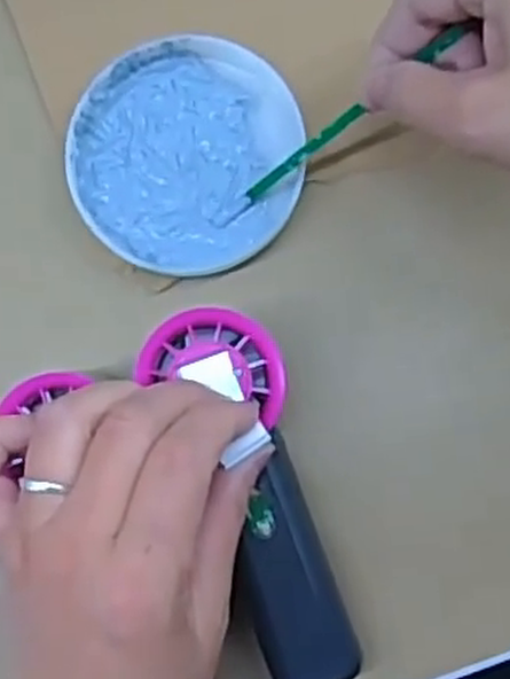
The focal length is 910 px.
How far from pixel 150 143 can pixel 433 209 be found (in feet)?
0.416

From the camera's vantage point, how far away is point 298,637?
353mm

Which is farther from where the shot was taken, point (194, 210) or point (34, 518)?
point (194, 210)

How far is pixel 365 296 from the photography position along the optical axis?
402mm

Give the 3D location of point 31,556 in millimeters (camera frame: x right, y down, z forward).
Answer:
(-73, 71, 293)

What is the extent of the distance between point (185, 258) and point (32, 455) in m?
0.128

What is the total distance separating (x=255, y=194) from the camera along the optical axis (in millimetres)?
389

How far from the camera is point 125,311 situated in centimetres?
39.8

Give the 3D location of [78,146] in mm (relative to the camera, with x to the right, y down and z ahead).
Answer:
(-77, -84, 395)

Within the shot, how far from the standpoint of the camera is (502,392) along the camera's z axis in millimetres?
405

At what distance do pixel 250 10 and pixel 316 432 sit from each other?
23.0 cm

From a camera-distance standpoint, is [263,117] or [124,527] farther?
[263,117]

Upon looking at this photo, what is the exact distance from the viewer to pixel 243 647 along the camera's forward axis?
1.255ft

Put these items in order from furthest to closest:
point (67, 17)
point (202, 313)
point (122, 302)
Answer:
point (67, 17)
point (122, 302)
point (202, 313)

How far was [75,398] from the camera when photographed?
11.97 inches

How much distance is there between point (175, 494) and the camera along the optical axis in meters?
0.283

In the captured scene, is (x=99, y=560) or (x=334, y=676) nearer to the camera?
(x=99, y=560)

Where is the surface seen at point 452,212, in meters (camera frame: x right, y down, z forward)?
(0.085, -0.055, 0.400)

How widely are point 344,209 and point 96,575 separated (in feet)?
0.653

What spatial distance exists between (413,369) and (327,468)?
5.7 cm

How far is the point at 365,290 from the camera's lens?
0.402m

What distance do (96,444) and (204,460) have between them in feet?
0.121

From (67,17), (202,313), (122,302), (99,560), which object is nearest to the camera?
(99,560)
